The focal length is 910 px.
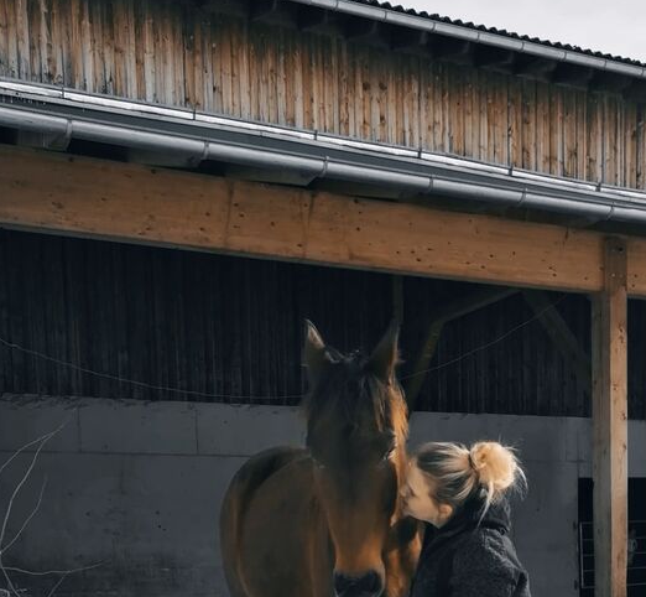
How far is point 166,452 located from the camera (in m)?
7.84

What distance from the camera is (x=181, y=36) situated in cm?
653

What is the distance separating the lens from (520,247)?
248 inches

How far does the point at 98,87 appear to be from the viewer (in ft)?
20.3

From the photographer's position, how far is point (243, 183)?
17.6ft

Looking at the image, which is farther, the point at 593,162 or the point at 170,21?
the point at 593,162

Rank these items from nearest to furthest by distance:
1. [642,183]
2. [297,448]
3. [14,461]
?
[297,448]
[14,461]
[642,183]

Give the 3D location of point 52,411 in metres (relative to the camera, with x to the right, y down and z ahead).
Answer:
(-2.20, 0.92, 7.39)

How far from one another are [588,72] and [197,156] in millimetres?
4589

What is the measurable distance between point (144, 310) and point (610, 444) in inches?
155

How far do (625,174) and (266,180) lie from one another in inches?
176

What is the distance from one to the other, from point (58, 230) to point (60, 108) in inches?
29.1

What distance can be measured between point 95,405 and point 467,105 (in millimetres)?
3995

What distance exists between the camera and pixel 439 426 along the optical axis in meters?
9.01

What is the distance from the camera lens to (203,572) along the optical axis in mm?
7959

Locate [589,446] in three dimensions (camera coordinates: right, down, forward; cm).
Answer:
(285, 158, 975)

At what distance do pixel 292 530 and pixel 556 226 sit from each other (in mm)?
3117

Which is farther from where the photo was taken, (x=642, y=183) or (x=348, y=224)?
(x=642, y=183)

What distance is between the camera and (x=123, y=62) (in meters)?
6.34

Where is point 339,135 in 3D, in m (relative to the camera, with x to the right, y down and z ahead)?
(0.13, -1.25, 6.96)

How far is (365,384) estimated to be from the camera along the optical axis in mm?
3313

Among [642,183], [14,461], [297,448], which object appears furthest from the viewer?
[642,183]

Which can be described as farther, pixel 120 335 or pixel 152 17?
pixel 120 335
